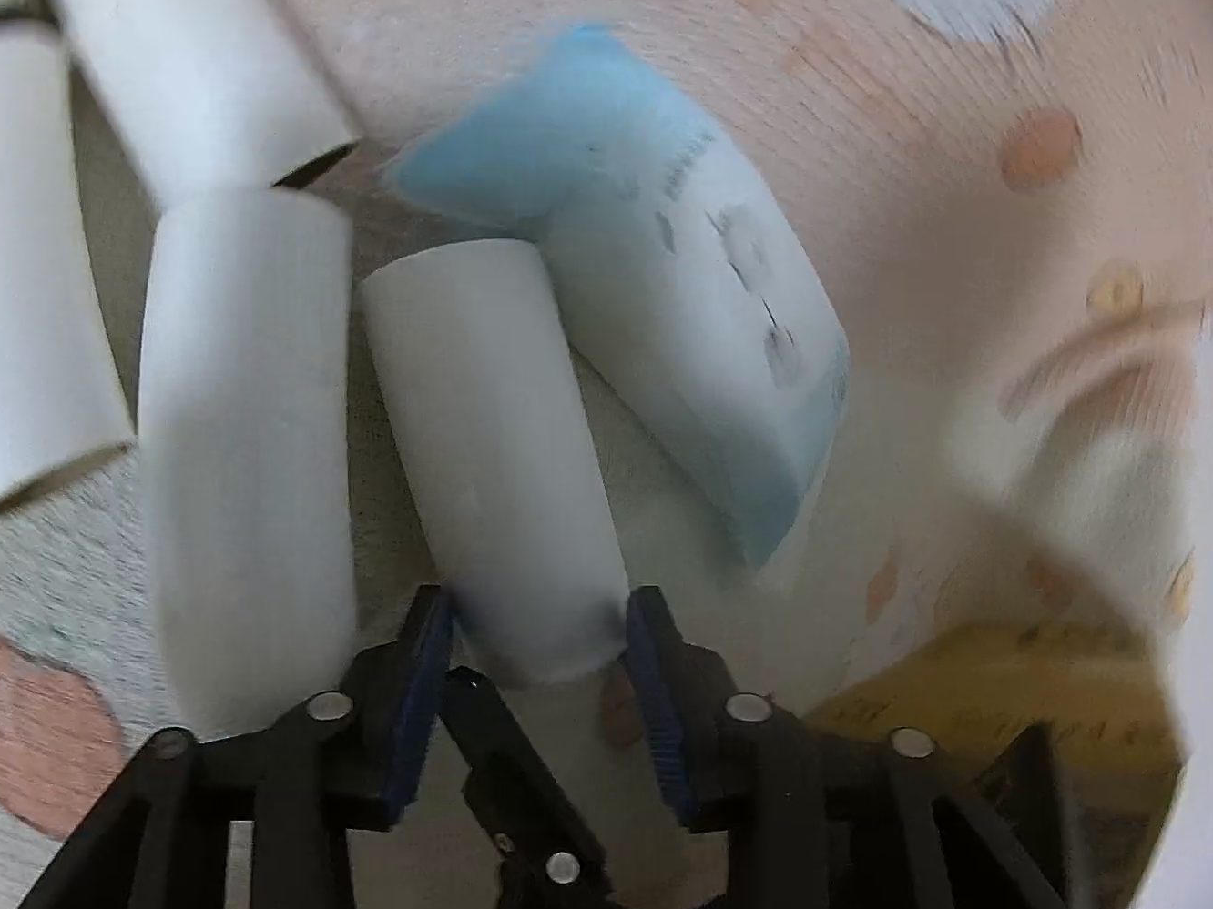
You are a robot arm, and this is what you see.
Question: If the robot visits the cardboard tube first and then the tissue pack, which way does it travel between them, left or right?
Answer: right

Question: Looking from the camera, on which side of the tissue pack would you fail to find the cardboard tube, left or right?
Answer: right

